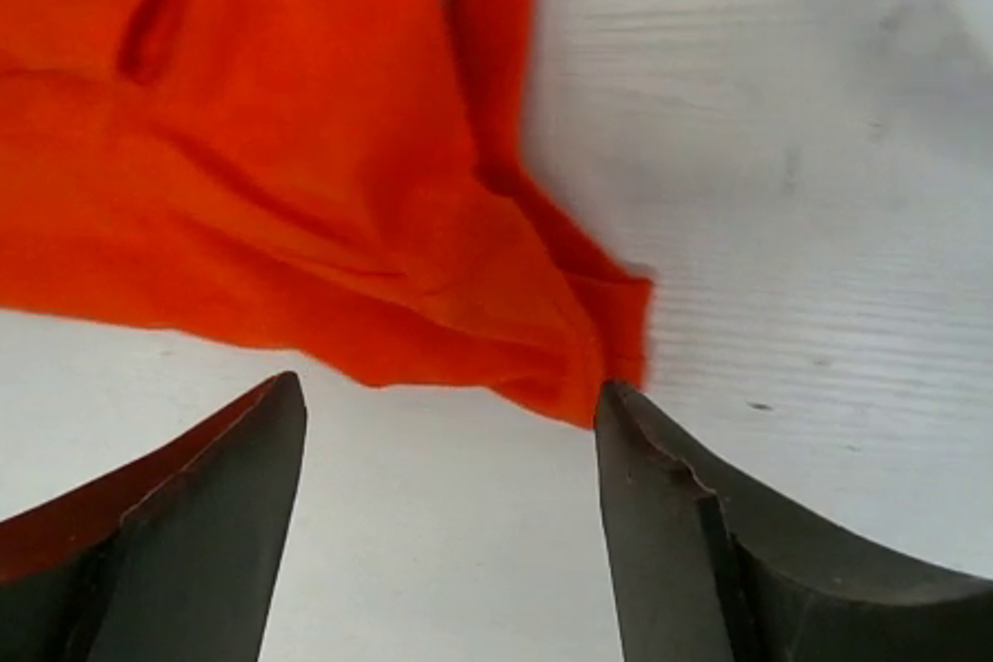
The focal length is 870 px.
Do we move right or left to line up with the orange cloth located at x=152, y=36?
Left

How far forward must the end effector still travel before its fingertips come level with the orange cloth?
14.7 cm

